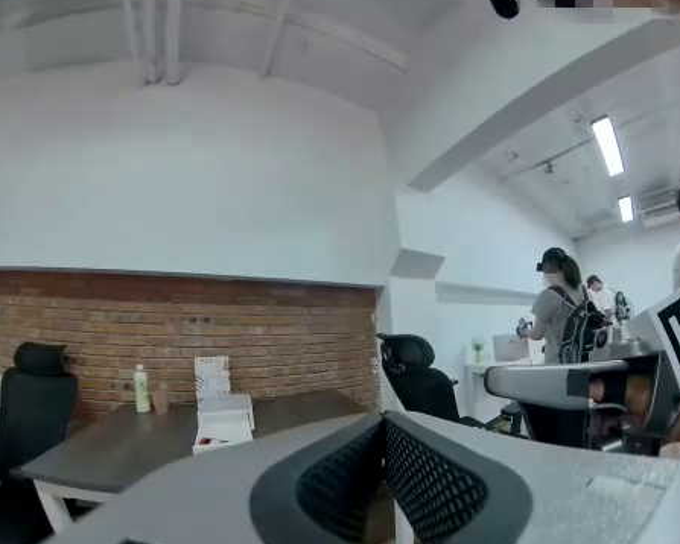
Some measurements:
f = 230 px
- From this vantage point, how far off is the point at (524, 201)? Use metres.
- 3.076 metres from the camera.
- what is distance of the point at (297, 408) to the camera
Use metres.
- Looks like 1.059 metres.
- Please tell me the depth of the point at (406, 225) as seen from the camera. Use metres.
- Looks like 1.490 metres.
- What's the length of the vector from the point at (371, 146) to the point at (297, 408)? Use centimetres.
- Best guess: 202.7 centimetres.
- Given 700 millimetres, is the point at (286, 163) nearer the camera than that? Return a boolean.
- false
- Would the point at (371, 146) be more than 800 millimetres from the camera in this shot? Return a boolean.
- true
